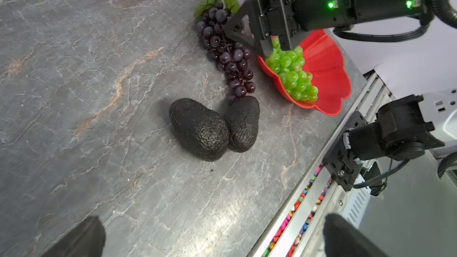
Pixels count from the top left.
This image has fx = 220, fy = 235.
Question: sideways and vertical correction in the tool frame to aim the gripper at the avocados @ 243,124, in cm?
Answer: Right by 5.3 cm; down by 7.4 cm.

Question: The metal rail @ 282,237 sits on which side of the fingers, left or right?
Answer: Right.

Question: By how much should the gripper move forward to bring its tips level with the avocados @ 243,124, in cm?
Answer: 20.1 cm.

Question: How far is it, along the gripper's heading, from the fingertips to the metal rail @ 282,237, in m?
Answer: 0.150 m.

